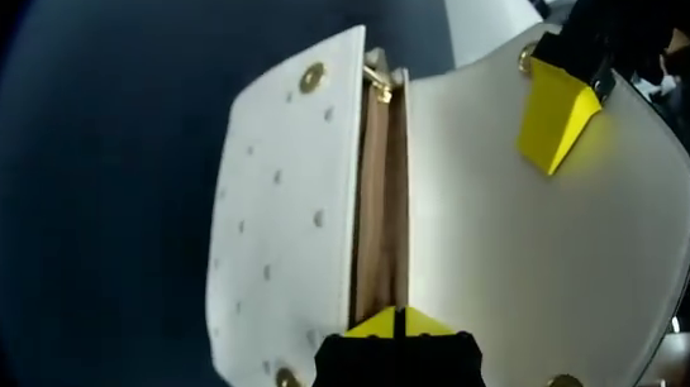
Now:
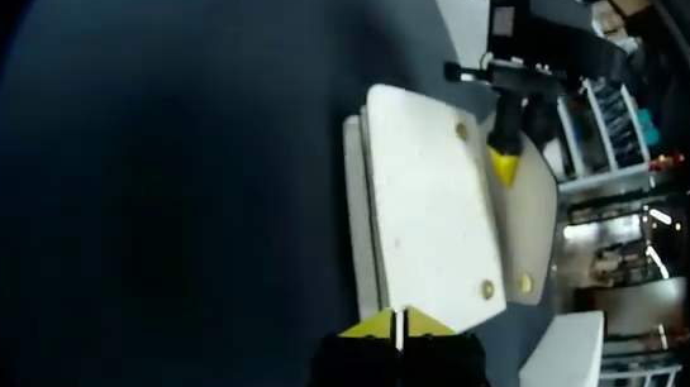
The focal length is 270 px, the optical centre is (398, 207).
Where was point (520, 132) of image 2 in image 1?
moved
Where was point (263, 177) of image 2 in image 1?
[197, 161]
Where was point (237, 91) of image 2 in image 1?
[194, 85]
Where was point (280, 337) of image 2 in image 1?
[181, 299]
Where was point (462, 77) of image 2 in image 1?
moved
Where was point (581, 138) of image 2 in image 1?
hidden
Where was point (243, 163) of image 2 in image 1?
[184, 147]
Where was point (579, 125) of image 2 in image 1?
hidden
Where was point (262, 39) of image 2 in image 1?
[229, 40]
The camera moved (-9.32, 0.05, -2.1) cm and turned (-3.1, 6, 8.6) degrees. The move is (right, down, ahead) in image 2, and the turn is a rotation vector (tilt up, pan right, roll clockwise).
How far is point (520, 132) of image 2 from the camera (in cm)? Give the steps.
Match in image 1: it moved, so can't triangulate
Estimated depth ≈ 21.0 cm
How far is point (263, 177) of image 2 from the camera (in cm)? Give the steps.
Match in image 1: (197, 161)
Lens distortion: too large to triangulate
Estimated depth ≈ 17.9 cm
